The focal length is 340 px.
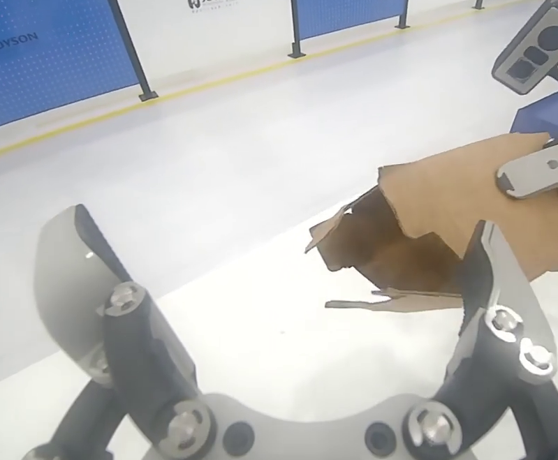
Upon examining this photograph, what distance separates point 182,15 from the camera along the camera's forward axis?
2.650 metres

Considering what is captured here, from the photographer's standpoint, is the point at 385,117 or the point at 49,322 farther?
the point at 385,117

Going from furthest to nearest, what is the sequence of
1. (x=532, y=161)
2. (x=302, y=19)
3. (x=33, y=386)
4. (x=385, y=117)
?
(x=302, y=19) > (x=385, y=117) > (x=33, y=386) > (x=532, y=161)

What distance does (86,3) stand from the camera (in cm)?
232.3

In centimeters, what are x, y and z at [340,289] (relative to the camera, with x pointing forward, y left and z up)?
(58.2, -10.7, -10.3)

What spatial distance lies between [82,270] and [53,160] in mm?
2781

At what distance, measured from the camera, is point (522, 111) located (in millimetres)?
648

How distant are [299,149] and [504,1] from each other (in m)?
4.052

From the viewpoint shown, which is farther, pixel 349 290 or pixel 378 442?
pixel 349 290

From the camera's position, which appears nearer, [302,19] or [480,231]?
[480,231]

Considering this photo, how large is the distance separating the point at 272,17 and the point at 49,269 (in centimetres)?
346.0

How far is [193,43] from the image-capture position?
2.822 meters

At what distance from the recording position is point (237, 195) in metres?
1.868

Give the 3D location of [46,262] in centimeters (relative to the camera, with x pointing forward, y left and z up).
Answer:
(8.3, 5.4, -0.8)

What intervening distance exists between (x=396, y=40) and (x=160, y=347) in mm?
3985

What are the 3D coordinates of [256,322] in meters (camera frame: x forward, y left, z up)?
(0.560, 0.035, -0.149)

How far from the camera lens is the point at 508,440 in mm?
394

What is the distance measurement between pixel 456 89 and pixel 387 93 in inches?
21.51

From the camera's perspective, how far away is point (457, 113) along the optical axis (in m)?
2.184

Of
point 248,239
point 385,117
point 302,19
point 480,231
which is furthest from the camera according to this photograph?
point 302,19

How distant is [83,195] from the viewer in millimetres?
2054

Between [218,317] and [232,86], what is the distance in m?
2.749

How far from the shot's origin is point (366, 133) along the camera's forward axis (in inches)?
84.40
